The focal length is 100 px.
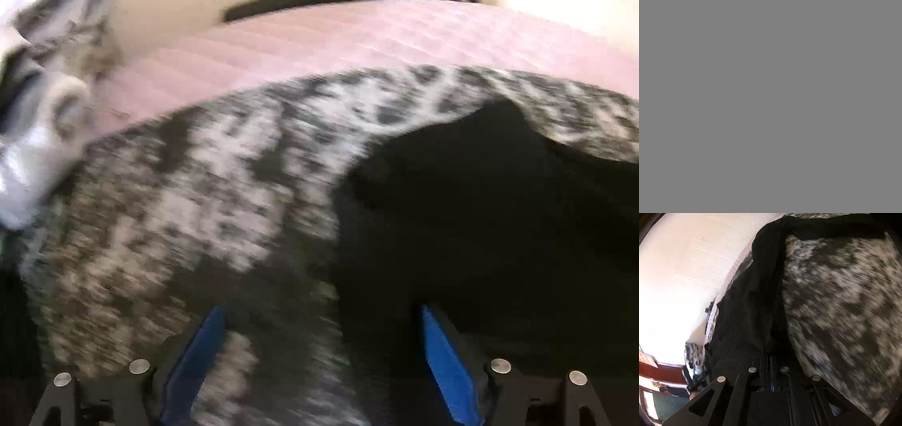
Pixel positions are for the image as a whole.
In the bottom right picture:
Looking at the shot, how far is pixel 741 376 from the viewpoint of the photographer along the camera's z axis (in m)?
0.067

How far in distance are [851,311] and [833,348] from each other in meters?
0.038

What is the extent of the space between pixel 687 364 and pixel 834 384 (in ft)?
3.219

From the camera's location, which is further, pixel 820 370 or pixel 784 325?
pixel 784 325

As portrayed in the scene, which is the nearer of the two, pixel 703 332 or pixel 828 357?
pixel 828 357

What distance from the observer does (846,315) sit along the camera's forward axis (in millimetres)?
71

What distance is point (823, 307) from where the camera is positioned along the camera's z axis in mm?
93

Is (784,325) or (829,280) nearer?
(829,280)

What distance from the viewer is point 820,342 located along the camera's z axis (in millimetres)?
90

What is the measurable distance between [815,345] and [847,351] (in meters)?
0.034

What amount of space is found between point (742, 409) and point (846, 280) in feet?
0.436

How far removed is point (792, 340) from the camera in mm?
118

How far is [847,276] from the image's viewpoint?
70 mm

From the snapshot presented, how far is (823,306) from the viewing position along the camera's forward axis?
0.304 ft

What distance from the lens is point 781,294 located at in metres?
0.145

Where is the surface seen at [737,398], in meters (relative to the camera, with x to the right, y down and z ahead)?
(-0.019, 0.044, 0.047)

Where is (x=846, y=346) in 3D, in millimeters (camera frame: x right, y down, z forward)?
(67, 19, 68)
